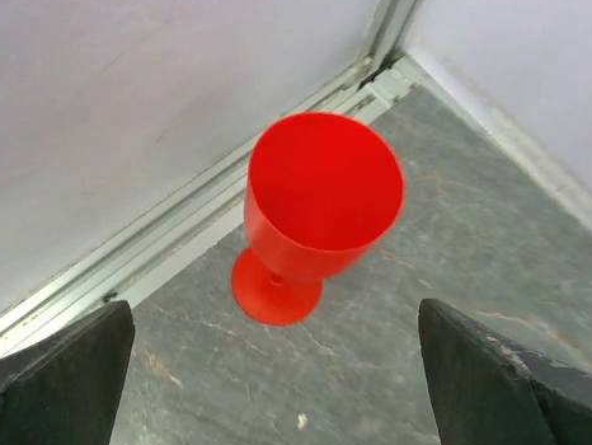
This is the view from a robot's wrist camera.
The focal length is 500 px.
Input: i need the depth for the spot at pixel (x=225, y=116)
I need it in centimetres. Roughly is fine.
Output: about 44 centimetres
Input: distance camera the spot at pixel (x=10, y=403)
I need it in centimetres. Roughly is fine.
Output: about 8 centimetres
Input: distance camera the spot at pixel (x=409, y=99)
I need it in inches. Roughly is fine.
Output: about 20 inches
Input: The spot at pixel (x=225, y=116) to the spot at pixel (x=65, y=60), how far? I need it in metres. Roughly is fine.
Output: about 0.18 metres
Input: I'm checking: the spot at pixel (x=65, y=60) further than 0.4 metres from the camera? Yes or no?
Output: no
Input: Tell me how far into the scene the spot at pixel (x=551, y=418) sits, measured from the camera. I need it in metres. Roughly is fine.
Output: about 0.08 metres
